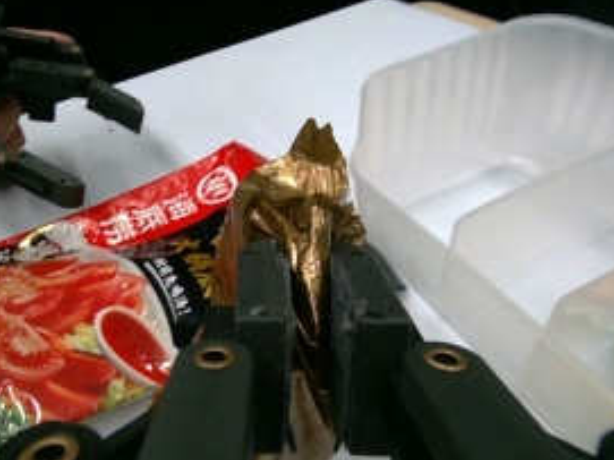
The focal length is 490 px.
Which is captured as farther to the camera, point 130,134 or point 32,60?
point 130,134

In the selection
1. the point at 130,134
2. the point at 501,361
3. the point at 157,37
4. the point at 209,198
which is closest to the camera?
the point at 501,361

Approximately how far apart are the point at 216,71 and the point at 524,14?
3.831 feet

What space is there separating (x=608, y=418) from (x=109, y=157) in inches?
14.28

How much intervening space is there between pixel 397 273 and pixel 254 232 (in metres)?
0.181

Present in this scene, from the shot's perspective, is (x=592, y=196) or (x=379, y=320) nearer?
(x=379, y=320)

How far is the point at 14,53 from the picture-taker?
11.90 inches

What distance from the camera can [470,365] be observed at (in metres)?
0.068

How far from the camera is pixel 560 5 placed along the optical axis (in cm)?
131.6

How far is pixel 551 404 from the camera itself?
0.657 ft

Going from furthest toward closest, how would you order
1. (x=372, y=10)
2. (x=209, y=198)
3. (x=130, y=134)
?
1. (x=372, y=10)
2. (x=130, y=134)
3. (x=209, y=198)

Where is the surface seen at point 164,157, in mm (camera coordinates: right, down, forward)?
(-115, -58, 386)

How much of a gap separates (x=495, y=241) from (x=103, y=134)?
0.333 metres

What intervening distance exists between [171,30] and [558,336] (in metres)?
0.900

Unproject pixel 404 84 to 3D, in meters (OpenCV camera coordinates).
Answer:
(0.051, -0.077, 0.270)

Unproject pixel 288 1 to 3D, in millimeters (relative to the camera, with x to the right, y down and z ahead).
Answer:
(-41, -486, 1057)

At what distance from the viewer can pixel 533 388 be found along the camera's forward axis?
0.208 m

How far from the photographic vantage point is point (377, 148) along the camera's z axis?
0.939ft

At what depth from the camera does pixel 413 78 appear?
0.271 metres

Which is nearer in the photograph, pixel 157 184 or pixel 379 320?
pixel 379 320

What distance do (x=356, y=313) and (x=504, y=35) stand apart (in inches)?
10.47

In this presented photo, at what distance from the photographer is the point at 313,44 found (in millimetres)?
526

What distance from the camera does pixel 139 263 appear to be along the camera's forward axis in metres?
0.249
